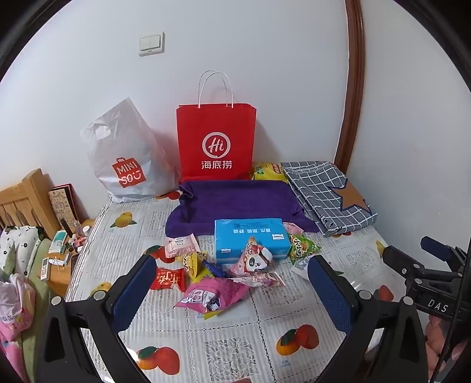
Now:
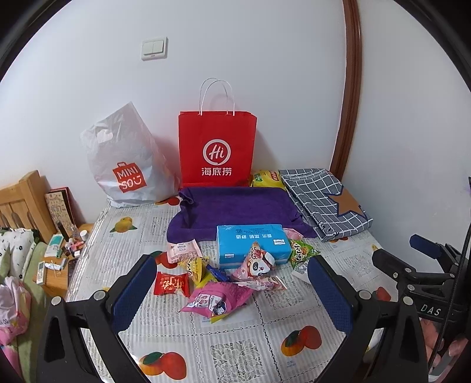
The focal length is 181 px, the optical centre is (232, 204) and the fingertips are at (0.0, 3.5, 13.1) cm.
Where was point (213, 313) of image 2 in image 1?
[207, 309]
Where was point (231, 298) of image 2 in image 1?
[225, 295]
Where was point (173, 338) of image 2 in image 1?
[167, 333]
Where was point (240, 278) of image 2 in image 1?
[236, 274]
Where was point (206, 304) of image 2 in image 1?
[199, 300]
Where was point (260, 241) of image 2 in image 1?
[258, 236]
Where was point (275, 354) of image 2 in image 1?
[270, 352]
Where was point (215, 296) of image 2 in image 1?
[208, 292]
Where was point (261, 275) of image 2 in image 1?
[258, 271]
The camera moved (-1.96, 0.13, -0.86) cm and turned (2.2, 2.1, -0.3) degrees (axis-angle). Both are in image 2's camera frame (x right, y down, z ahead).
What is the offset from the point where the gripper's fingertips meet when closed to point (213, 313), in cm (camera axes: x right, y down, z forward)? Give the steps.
Match in image 1: (207, 309)
Lens distortion: too large to triangulate
Depth by eye ≈ 24.5 cm
Right of the camera ≈ -2.9 cm
Down from the camera ≈ 17.0 cm
Offset = (right, down, depth) − fingertips = (-2.9, 17.0, 24.5) − (0.0, 3.5, 13.1) = (-2.9, 13.5, 11.4) cm
Between the fingers? no
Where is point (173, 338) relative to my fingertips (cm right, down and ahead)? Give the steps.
Match in image 1: (167, 333)
Lens distortion: too large to triangulate
Depth by eye ≈ 23.5 cm
Right of the camera ≈ -10.1 cm
Down from the camera ≈ 22.9 cm
Offset = (right, down, depth) − fingertips = (-10.1, 22.9, 23.5) − (0.0, 3.5, 13.1) = (-10.1, 19.4, 10.4) cm
Between the fingers? no
